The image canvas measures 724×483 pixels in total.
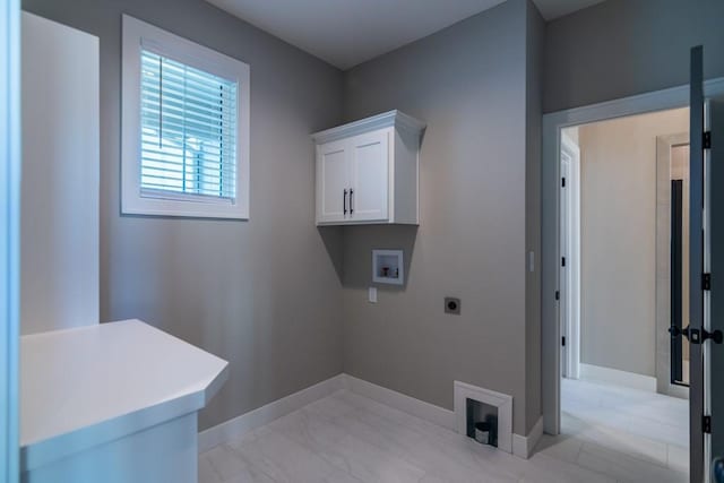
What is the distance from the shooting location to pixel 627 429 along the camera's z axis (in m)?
2.49

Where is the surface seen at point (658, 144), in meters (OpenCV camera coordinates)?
(2.66, -0.87, 3.13)

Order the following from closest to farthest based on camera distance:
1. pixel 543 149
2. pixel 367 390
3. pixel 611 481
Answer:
pixel 611 481 → pixel 543 149 → pixel 367 390

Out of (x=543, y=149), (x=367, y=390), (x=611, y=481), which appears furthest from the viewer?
(x=367, y=390)

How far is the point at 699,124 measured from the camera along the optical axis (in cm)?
153

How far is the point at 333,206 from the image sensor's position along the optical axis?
2.82m

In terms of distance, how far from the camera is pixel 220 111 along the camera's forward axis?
7.66 feet

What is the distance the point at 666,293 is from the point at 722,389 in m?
1.70

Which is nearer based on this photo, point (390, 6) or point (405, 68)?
point (390, 6)

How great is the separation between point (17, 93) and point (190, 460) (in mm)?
796

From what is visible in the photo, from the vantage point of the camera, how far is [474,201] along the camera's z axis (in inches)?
93.9

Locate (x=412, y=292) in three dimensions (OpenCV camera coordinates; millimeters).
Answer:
(393, 397, 2723)

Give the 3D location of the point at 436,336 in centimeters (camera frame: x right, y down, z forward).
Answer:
(55, 70, 259)

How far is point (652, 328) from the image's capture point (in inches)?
124

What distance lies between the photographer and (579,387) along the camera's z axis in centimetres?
326

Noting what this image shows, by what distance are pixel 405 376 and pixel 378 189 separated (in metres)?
1.48

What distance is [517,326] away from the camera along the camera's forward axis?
2.20 metres

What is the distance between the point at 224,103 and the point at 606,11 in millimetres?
2540

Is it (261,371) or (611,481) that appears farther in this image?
(261,371)

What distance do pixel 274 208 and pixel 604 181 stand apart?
3161 mm

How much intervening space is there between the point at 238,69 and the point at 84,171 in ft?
4.53

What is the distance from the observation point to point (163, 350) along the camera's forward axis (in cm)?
108
